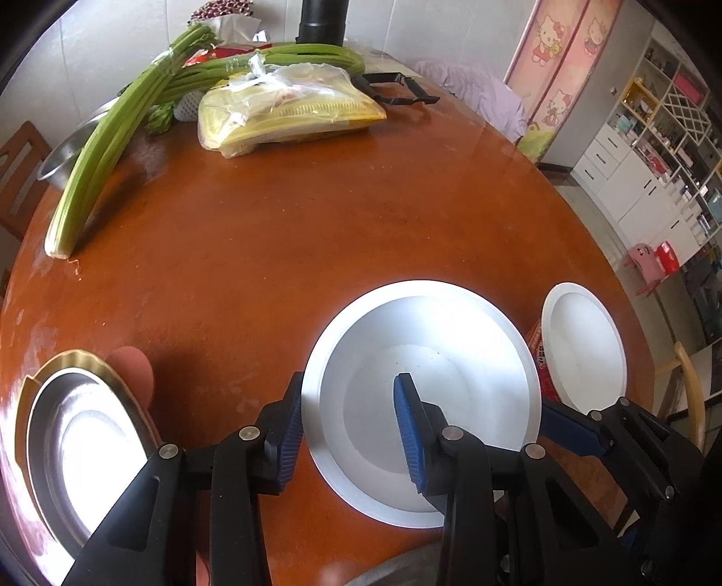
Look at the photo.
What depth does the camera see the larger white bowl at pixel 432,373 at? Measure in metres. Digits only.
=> 0.148
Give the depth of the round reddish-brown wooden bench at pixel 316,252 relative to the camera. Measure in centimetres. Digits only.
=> 21.0
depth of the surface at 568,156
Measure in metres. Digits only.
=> 1.780
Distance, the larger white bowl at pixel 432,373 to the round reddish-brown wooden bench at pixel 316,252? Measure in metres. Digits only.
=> 0.124
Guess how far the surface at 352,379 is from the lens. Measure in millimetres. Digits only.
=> 138
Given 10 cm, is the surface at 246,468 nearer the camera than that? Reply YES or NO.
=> YES.
